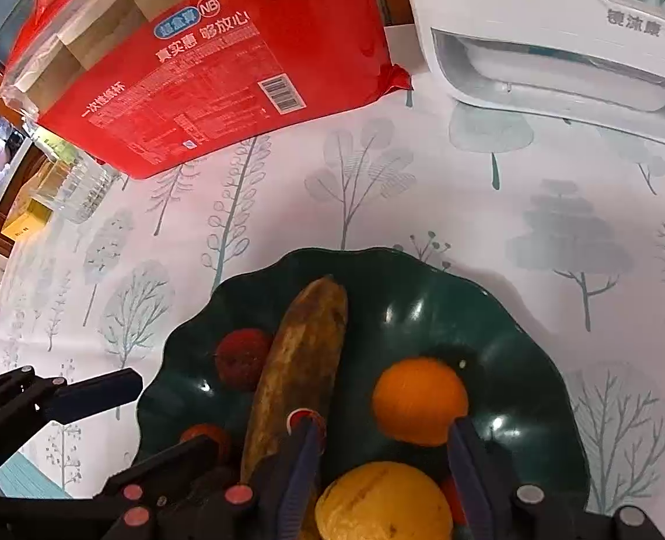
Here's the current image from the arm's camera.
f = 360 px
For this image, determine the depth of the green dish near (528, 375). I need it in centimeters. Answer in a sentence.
The green dish near (528, 375) appears at a camera distance of 12.5 cm.

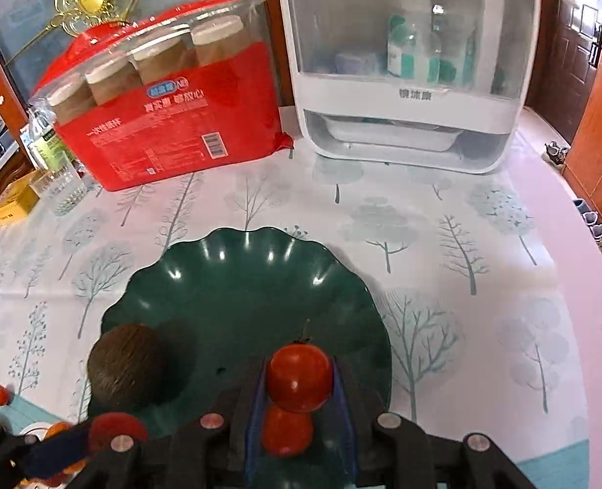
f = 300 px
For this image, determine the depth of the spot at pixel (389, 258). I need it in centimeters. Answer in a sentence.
The spot at pixel (389, 258) appears at a camera distance of 25.8 cm.

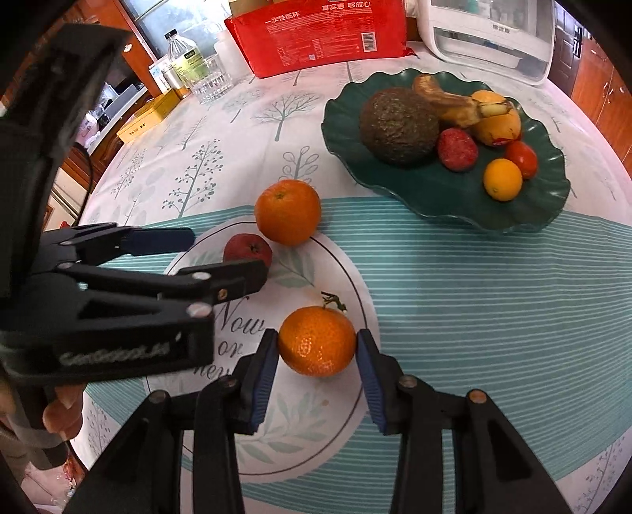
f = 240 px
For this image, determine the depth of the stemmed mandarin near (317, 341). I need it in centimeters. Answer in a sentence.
The stemmed mandarin near (317, 341) appears at a camera distance of 10.3 cm.

